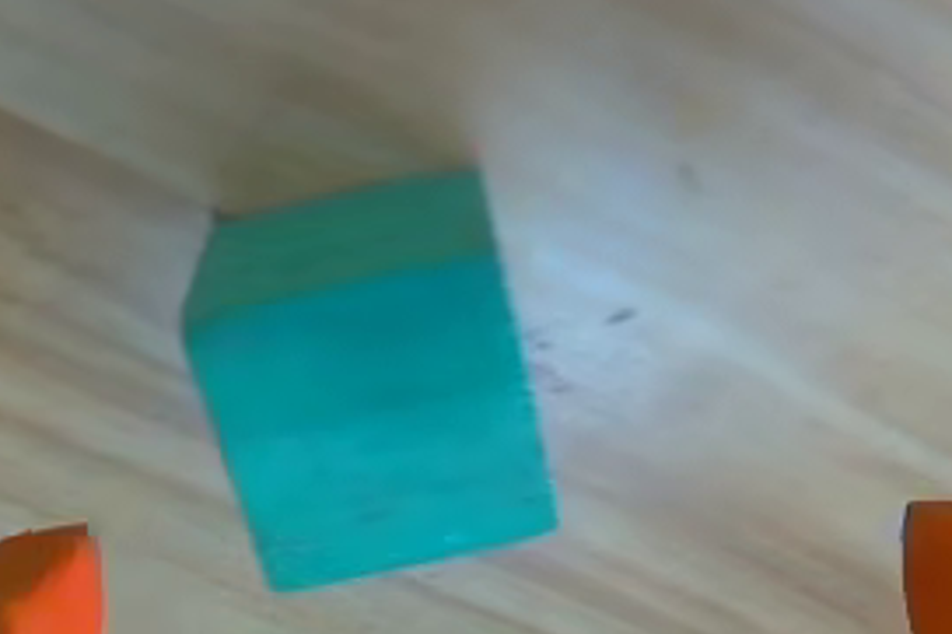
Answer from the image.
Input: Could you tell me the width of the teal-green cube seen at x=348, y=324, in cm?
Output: about 3.9 centimeters
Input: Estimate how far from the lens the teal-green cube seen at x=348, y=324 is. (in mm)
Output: about 166 millimeters
